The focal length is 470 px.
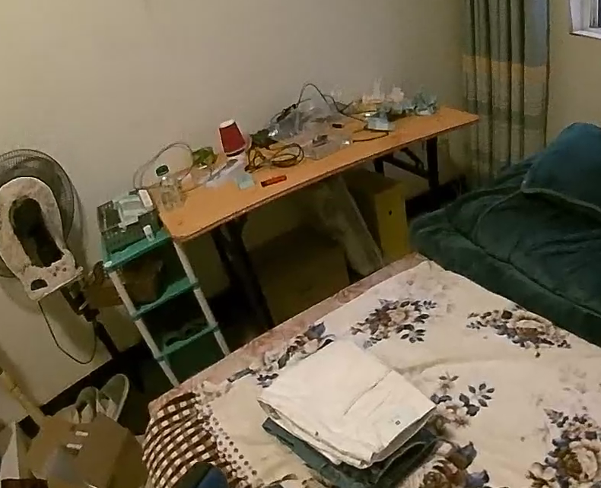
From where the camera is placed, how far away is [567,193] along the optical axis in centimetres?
103.8

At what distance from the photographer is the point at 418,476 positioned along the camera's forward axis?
747 mm

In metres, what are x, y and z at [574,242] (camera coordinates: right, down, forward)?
(0.638, -0.024, 0.980)

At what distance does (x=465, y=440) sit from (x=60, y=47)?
1725 millimetres

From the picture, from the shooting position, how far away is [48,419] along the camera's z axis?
162.1 cm

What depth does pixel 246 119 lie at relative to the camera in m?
1.849

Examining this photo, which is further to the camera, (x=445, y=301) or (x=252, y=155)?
(x=252, y=155)

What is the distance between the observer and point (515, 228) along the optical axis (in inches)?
43.21

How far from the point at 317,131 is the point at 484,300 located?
960 millimetres

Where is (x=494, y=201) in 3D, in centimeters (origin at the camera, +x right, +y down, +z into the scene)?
(50.9, -12.5, 118.7)

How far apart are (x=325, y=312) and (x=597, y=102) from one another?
1.484m

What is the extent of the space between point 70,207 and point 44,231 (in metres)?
0.184

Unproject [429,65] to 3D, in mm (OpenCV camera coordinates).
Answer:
(564, -875, 2098)

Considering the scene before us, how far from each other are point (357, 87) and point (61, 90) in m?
1.220

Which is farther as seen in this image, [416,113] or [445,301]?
[416,113]

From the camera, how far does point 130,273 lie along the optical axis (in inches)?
58.33

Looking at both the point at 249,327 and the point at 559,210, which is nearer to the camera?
the point at 559,210

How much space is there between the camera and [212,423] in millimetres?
987

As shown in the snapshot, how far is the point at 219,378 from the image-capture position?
1.140m

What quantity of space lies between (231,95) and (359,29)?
2.016 ft

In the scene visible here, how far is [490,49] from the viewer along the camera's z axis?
1.967 m
